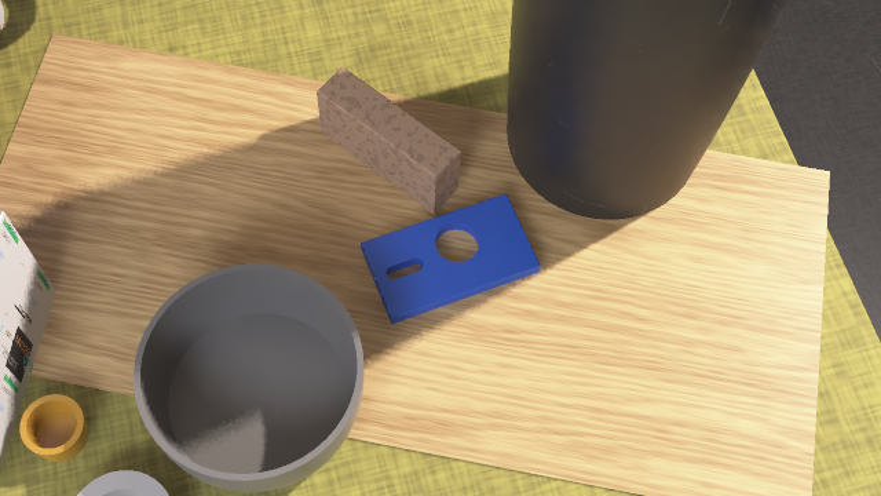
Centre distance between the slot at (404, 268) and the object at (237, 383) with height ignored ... 0.10 m
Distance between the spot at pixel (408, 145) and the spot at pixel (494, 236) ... 0.07 m
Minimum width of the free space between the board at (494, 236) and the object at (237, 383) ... 0.03 m
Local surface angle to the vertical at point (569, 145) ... 3 deg
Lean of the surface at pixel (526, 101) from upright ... 3 deg
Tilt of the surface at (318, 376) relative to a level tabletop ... 0 deg
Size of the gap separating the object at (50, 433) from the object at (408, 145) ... 0.20 m
